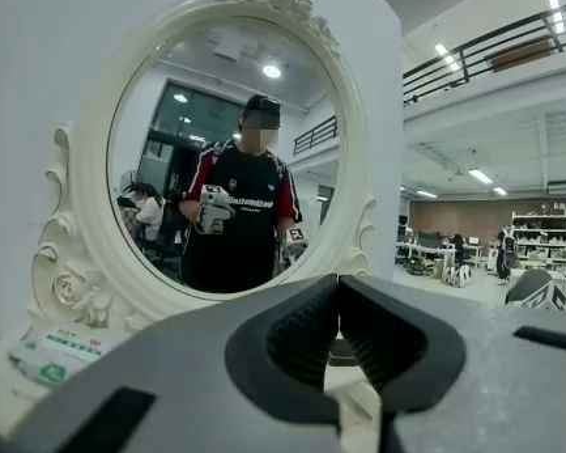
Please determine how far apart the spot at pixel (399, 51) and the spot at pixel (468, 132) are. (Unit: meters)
2.477 meters
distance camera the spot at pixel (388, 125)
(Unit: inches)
18.3 inches
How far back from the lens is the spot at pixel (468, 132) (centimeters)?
171.3 centimeters
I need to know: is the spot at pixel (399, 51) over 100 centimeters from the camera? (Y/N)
N
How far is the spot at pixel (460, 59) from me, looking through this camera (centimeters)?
135.5 centimeters
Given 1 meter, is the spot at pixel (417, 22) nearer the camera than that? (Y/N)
N
